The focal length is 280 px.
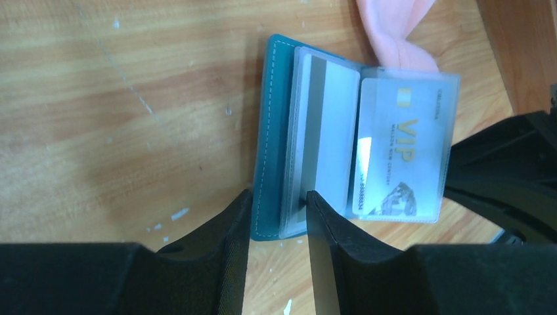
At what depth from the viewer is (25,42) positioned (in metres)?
0.095

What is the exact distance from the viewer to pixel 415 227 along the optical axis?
25.5cm

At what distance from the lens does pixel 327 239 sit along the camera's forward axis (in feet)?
0.280

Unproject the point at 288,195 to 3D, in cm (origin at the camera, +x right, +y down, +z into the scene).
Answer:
(0.3, 1.7, 14.3)

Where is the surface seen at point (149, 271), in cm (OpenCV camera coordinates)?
(-1.6, 1.4, 3.4)

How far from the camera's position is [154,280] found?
0.035 meters

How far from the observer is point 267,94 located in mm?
134

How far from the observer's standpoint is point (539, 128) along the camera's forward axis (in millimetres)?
158

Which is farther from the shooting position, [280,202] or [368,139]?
[368,139]

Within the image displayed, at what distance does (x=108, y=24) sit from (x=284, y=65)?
0.242 ft

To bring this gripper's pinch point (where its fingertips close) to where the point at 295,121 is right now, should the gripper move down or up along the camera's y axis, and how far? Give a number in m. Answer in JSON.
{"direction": "up", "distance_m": 0.038}

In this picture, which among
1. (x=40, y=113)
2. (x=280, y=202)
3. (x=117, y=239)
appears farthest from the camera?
(x=280, y=202)

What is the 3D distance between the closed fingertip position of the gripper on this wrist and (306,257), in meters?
0.060

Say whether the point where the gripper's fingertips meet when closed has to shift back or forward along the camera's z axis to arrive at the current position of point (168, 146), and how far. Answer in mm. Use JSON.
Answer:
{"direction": "back", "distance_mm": 23}

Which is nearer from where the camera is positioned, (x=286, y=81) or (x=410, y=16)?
(x=286, y=81)

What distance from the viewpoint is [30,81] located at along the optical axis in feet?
0.319

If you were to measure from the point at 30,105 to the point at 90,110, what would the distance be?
17 millimetres

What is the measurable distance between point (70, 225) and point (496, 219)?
0.214 metres

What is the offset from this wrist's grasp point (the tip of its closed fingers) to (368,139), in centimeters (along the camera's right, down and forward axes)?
(5.2, -3.1, 2.3)

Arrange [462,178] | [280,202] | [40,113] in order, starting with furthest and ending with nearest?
1. [462,178]
2. [280,202]
3. [40,113]

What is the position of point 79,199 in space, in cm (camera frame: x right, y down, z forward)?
(-8.1, 1.5, 11.1)

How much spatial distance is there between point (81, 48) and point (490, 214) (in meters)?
0.218

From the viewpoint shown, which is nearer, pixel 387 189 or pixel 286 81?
pixel 286 81

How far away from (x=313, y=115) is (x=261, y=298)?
0.369 ft

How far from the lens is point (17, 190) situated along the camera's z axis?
0.100 m

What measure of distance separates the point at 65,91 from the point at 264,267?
129mm

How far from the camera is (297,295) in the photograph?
7.32 inches
